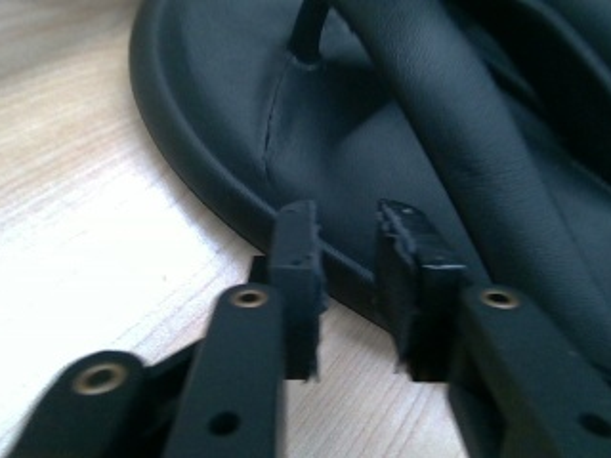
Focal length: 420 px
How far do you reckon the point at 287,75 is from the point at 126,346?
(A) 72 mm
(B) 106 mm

(B)

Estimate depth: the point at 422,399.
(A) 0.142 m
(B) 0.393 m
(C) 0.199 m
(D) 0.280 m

(A)

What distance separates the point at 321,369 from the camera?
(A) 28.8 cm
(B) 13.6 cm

(B)

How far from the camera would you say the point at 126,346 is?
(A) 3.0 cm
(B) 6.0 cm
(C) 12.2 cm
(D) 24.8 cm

(C)

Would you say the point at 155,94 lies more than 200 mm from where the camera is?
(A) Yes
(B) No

(B)

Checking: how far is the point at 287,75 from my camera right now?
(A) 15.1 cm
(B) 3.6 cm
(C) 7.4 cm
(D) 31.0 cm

(A)

